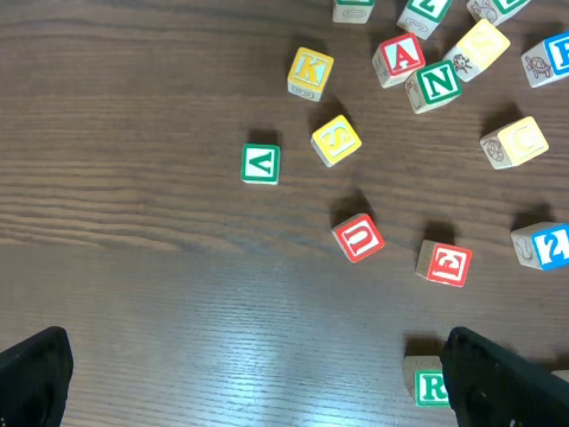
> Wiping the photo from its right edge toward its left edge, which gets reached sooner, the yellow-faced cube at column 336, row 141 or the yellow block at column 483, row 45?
the yellow block
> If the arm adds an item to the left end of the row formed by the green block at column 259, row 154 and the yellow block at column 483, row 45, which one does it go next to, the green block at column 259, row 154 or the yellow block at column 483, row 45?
the green block
